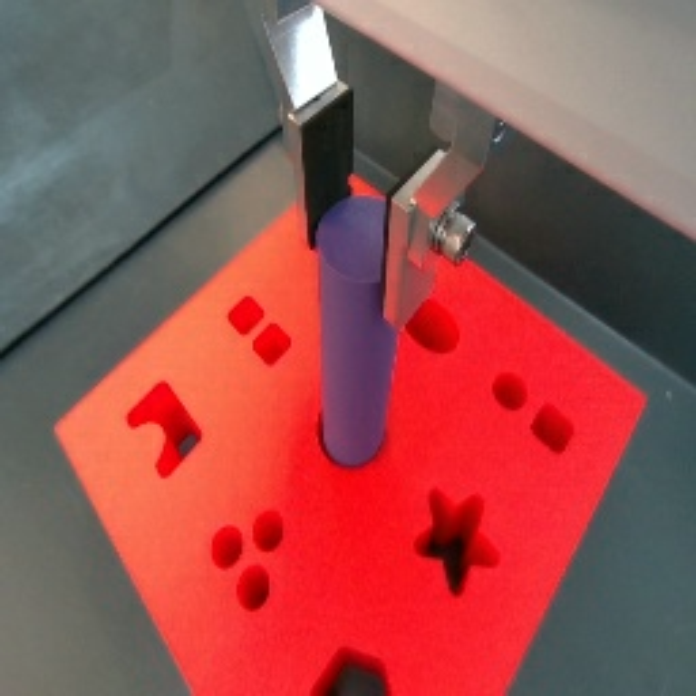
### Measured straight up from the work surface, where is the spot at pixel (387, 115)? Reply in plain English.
Measured up from the work surface, the spot at pixel (387, 115) is at 1.3 inches.

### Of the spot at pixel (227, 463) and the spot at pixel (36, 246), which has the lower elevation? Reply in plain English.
Of the spot at pixel (227, 463) and the spot at pixel (36, 246), the spot at pixel (36, 246) is lower.

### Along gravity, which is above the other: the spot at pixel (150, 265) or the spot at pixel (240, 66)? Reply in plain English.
The one that's higher is the spot at pixel (240, 66).

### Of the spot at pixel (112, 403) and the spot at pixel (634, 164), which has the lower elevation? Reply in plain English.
The one that's lower is the spot at pixel (112, 403).

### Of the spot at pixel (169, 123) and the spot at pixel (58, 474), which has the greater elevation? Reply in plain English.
Of the spot at pixel (169, 123) and the spot at pixel (58, 474), the spot at pixel (169, 123) is higher.

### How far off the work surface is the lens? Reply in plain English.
The lens's height over the work surface is 9.7 inches.

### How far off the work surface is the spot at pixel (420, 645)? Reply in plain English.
The spot at pixel (420, 645) is 1.9 inches above the work surface.

